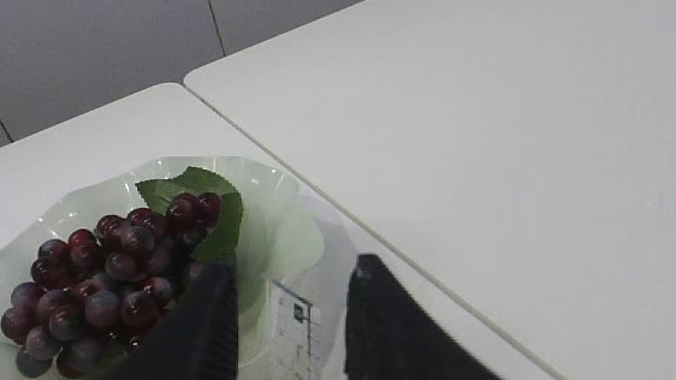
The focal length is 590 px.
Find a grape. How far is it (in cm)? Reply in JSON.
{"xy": [30, 367], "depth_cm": 32.4}
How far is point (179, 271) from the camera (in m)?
0.364
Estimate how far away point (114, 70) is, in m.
1.066
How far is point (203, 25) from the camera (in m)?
1.133
